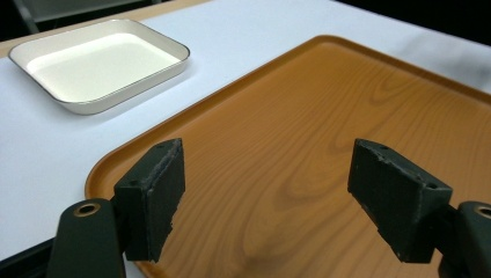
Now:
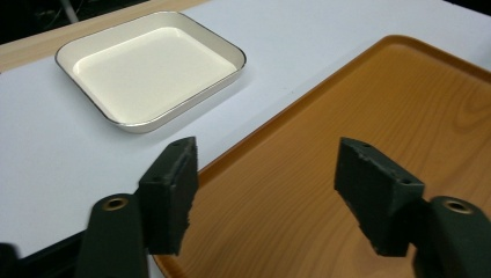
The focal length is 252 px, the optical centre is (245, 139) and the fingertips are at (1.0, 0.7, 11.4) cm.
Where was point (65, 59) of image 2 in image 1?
[19, 57]
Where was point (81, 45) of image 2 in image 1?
[35, 46]
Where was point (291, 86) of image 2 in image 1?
[231, 75]
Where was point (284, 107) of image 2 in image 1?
[219, 88]
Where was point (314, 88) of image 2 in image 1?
[248, 73]
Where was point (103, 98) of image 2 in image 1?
[53, 86]
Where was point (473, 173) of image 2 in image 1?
[382, 133]
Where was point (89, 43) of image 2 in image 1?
[44, 44]
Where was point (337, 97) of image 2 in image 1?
[270, 82]
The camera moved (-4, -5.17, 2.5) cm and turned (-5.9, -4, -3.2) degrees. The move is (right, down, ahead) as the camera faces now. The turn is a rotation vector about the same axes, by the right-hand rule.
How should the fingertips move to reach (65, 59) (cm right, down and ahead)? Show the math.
Match in image 1: (19, 57)
Lens distortion: small
With the camera's turn undone = (19, 57) rotated by (5.9, 4, 3.2) degrees = (46, 21)
Parallax in y = 21 − 59 = -38 px
Pixels from centre = 21 − 139 = -118 px
Depth = (focal length × move down − pixels from centre × move ahead) ÷ parallax = (252 × (-5.17) − (-118) × 2.5) ÷ (-38) = (-1302.84 − (-295)) ÷ (-38) = -1007.84 ÷ (-38) = 26.5 cm
Right of the camera ≈ -19.1 cm
Down from the camera ≈ -8.5 cm
Offset = (right, down, depth) − fingertips = (-19.1, -8.5, 26.5) − (1.0, 0.7, 11.4) = (-20.1, -9.2, 15.1) cm
Between the fingers? no
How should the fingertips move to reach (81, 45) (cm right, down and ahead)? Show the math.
Match in image 1: (35, 46)
Lens distortion: small
With the camera's turn undone = (35, 46) rotated by (5.9, 4, 3.2) degrees = (61, 10)
Parallax in y = 10 − 45 = -35 px
Pixels from centre = 10 − 139 = -129 px
Depth = (focal length × move down − pixels from centre × move ahead) ÷ parallax = (252 × (-5.17) − (-129) × 2.5) ÷ (-35) = (-1302.84 − (-322.5)) ÷ (-35) = -980.34 ÷ (-35) = 28.0 cm
Right of the camera ≈ -18.5 cm
Down from the camera ≈ -10.5 cm
Offset = (right, down, depth) − fingertips = (-18.5, -10.5, 28.0) − (1.0, 0.7, 11.4) = (-19.5, -11.2, 16.6) cm
Between the fingers? no
